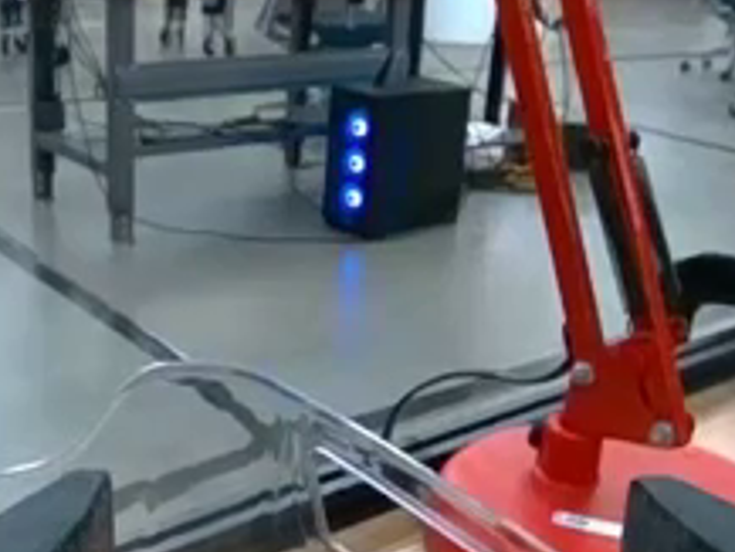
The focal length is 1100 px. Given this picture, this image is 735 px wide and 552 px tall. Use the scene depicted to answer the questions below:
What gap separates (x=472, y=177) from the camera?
443.9 centimetres

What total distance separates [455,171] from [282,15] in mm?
791

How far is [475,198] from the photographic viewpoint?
423.9 centimetres

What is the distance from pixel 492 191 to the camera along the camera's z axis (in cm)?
436.5

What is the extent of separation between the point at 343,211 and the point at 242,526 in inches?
130.22

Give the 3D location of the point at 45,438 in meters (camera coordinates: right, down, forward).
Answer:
(-0.694, 0.350, 2.295)

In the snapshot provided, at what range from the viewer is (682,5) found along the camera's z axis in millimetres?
5008

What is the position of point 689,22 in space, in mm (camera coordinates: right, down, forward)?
(1385, -1093, 4978)

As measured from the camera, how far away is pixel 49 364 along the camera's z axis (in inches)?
103.46

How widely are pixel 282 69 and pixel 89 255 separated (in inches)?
32.62

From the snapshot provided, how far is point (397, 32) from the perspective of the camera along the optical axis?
3.72 meters

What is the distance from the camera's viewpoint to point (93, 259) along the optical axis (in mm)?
3311

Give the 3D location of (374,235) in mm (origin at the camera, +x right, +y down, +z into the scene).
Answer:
(13, -129, 3708)

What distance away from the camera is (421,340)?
9.601 feet

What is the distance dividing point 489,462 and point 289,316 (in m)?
2.57

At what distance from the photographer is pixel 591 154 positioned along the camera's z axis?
1.320 feet
